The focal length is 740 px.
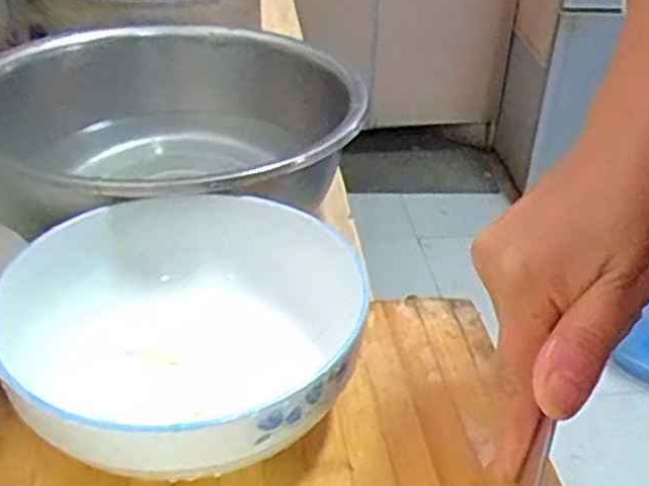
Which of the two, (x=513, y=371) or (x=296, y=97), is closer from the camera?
(x=513, y=371)

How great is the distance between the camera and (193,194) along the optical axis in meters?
0.439

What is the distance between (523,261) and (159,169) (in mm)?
429

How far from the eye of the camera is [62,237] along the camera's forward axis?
1.364 feet

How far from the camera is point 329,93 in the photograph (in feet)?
2.118

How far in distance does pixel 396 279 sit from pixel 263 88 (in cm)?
119.6

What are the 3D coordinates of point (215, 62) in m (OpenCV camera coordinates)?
(-0.095, -0.157, 0.661)

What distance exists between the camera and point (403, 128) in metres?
2.067

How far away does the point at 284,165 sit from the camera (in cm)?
45.2

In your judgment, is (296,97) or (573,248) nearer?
(573,248)

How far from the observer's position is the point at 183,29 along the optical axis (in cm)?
65.1

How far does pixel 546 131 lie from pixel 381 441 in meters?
1.558

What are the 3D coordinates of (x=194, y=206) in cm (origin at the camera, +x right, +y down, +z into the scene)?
(-7.5, -2.1, 43.8)

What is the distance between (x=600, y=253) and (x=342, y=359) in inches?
5.52

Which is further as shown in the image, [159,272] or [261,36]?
[261,36]

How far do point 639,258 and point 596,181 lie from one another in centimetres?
3.1

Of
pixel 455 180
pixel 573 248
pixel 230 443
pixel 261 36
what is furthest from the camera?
pixel 455 180

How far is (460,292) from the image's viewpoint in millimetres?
1851

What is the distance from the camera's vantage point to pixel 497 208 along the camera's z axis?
1.953m

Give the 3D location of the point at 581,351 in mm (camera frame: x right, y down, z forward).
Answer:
(78, 33, 220)

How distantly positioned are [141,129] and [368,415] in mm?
368

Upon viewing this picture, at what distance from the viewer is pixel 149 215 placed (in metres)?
0.434

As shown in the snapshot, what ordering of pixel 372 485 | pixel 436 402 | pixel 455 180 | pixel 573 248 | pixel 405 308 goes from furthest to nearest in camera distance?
pixel 455 180, pixel 405 308, pixel 436 402, pixel 372 485, pixel 573 248
